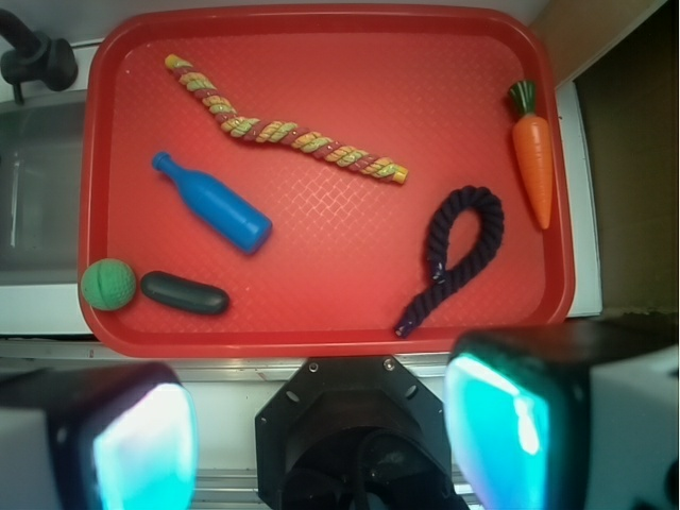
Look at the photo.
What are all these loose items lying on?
a red tray
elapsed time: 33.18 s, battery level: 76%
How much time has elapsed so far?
33.18 s
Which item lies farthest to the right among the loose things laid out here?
an orange carrot with a green top
How far back from the lens is the red tray seen at [320, 320]? Answer in a sentence.
That's 29 centimeters.
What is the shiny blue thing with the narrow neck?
a blue bottle
Find the distance between the red tray seen at [320, 320] and the spot at pixel [170, 244]. Answer in a sentence.
I get 14 centimeters.
